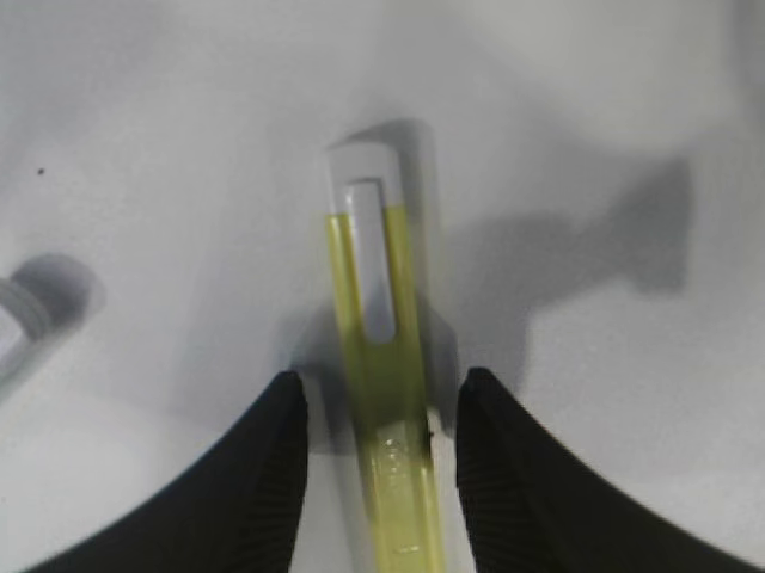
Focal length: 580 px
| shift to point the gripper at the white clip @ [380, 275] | 0 centimetres right / 3 centimetres up |
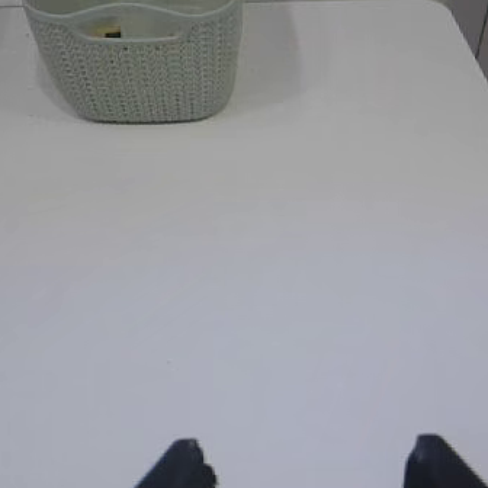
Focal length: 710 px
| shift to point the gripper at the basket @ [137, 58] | 11 centimetres left / 2 centimetres up |
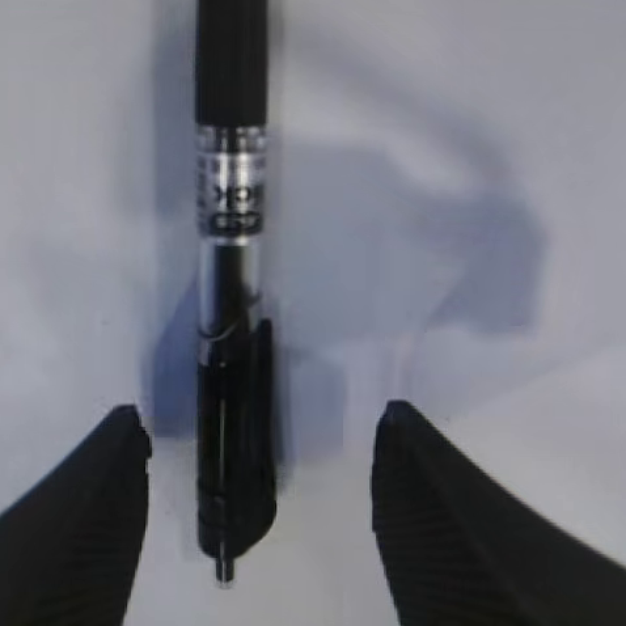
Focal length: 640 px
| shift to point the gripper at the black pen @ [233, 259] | 0 centimetres left / 3 centimetres up |
